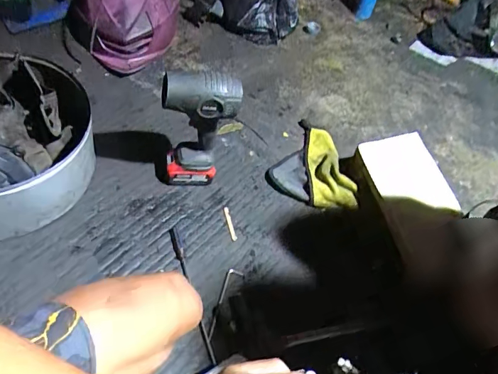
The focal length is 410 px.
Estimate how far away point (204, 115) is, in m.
0.855
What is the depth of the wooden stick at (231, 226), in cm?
94.0
